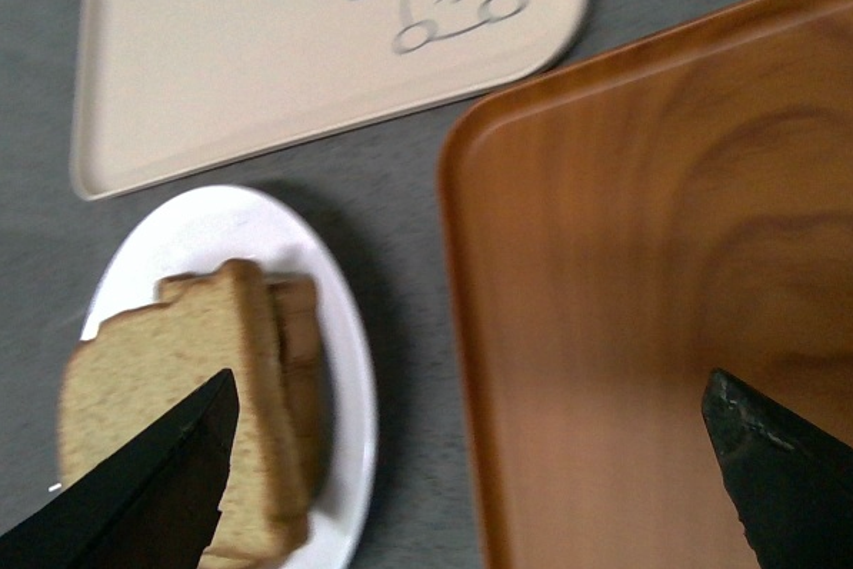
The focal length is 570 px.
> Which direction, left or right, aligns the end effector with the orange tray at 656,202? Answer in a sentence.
I'd say right.
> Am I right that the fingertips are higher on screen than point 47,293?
No.
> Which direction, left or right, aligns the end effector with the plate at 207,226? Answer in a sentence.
I'd say left.
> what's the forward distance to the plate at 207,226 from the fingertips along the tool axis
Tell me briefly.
19.1 cm more.
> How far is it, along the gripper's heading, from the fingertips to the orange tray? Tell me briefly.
About 11.3 cm along the axis.
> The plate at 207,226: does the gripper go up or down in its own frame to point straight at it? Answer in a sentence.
Move the gripper down.
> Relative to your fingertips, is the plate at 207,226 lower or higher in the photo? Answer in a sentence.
The plate at 207,226 is higher in the photo.
